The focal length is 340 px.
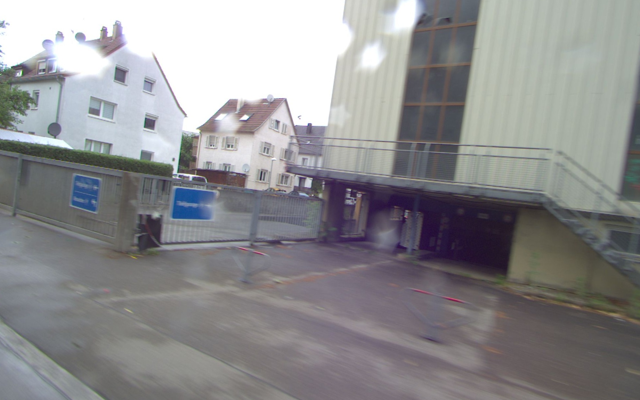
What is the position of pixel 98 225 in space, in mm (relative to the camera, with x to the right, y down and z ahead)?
(-4590, 513, 7116)

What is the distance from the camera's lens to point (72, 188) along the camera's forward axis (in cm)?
772

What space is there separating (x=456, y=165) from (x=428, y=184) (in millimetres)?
1333

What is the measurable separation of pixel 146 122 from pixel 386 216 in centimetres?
2359

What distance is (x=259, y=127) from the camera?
35307 millimetres

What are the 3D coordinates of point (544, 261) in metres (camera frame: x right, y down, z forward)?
(6.03, 1.58, 9.19)

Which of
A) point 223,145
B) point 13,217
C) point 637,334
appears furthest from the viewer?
point 223,145

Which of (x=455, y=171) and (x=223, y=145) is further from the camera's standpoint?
(x=223, y=145)

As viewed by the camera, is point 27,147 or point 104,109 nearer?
point 27,147

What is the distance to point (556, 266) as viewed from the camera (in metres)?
9.04

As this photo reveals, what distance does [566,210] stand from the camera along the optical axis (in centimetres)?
817

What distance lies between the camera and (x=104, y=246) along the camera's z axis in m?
6.94

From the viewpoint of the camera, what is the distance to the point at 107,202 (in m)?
6.91

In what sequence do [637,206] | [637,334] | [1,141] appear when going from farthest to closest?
1. [1,141]
2. [637,206]
3. [637,334]

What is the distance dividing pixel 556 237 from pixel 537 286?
53.4 inches

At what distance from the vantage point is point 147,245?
6927 millimetres

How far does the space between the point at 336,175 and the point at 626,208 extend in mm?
7594

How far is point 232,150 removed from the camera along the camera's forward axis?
36564mm

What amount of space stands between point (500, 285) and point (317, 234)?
614 centimetres

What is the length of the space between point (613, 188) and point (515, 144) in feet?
8.01

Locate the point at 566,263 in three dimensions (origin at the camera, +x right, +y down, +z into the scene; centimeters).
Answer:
(645, 161, 894)

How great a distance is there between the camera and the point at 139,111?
26.8 metres

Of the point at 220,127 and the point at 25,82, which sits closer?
the point at 25,82
